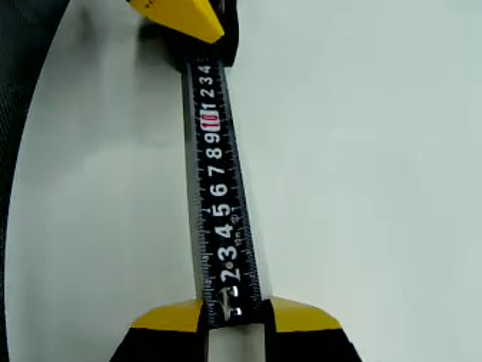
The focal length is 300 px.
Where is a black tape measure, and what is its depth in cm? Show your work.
Pixel: (220, 225)
Opposite edges: (190, 195), (241, 187)
Size in the image = √((241 - 190)² + (195 - 187)²) = 52 px
True size ≈ 2.3 cm
Distance from the camera = focal length · true size / size in the image = 300 · 2.3 / 52 = 13.3 cm
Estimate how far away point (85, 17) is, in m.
0.231
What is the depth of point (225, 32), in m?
0.159
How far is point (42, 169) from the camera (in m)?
0.161
